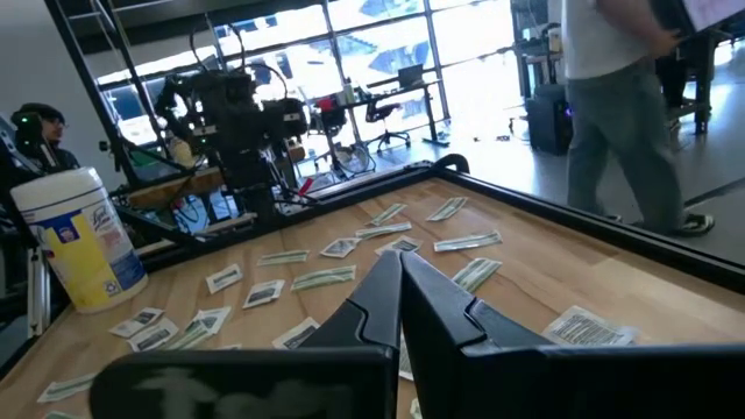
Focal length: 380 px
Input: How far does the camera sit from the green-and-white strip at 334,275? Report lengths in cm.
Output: ~51.5 cm.
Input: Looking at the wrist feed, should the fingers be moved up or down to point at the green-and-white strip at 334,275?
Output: Down.
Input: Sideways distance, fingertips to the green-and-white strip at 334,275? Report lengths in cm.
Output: 6.1 cm to the left.
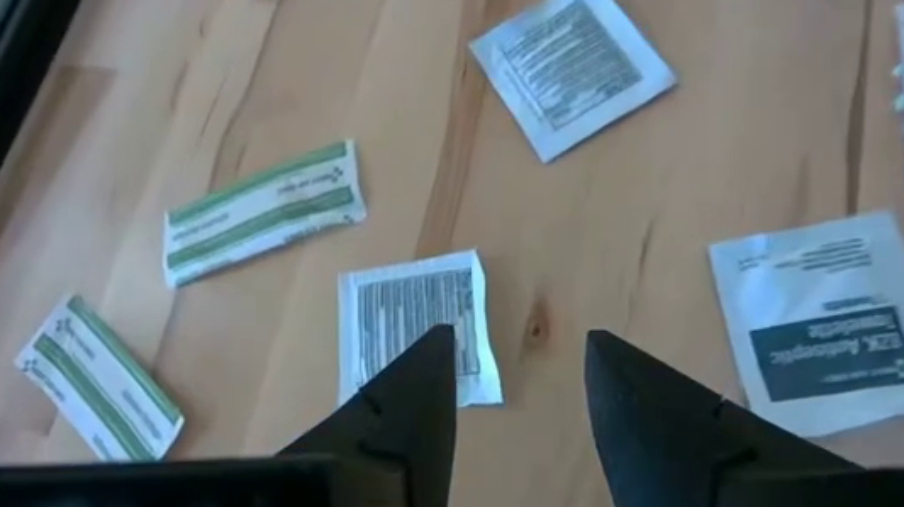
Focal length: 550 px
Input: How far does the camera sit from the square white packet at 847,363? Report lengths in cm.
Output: ~14.4 cm.
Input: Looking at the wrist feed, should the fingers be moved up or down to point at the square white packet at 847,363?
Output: Down.
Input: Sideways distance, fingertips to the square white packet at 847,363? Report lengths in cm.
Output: 8.8 cm to the right.
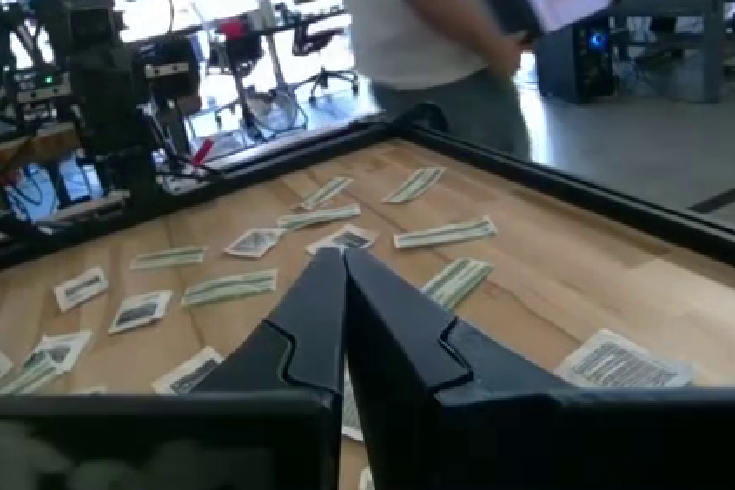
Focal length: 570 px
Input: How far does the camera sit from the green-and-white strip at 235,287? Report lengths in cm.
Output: ~51.6 cm.
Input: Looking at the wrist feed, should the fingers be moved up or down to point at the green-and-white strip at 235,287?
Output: Down.
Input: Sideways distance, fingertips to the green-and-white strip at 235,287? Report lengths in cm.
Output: 7.0 cm to the left.
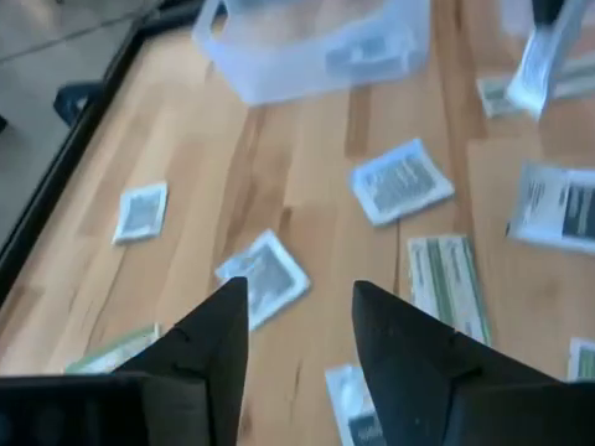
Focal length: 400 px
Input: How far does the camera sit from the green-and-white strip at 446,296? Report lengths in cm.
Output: ~22.6 cm.
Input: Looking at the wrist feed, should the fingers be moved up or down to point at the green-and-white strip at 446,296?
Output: Down.
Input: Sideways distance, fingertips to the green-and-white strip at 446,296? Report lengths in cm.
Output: 9.1 cm to the right.
